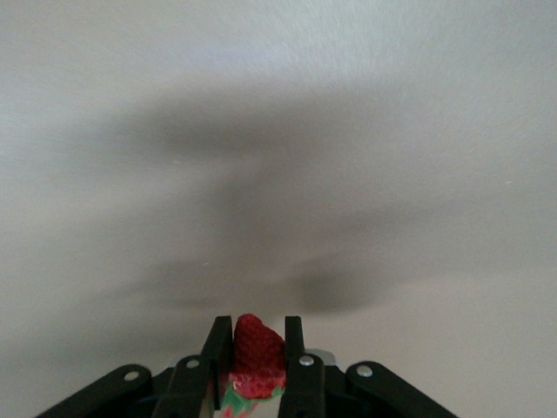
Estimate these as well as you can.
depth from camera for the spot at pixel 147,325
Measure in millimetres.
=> 214 millimeters
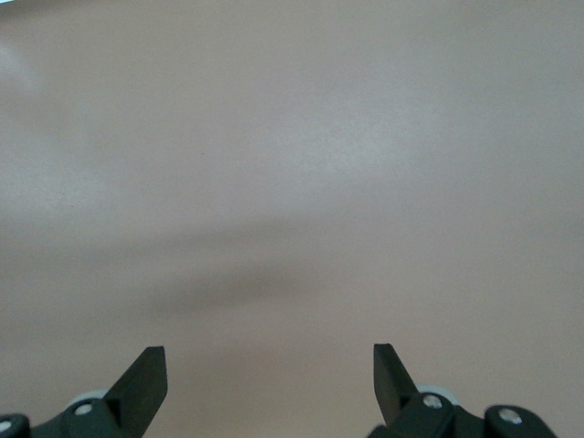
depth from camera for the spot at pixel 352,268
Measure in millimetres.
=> 611 millimeters
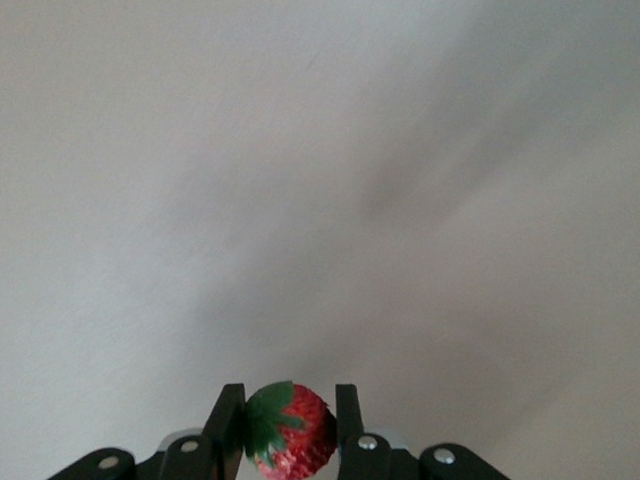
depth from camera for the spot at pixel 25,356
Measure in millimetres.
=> 293 millimeters
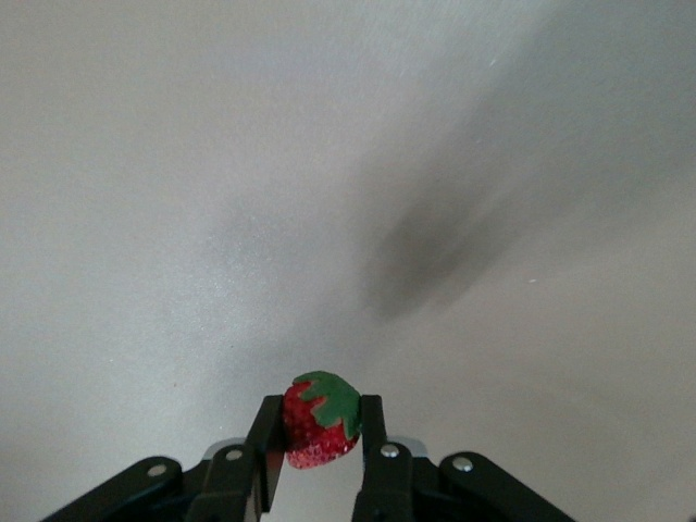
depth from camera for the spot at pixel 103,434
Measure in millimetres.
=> 263 millimeters
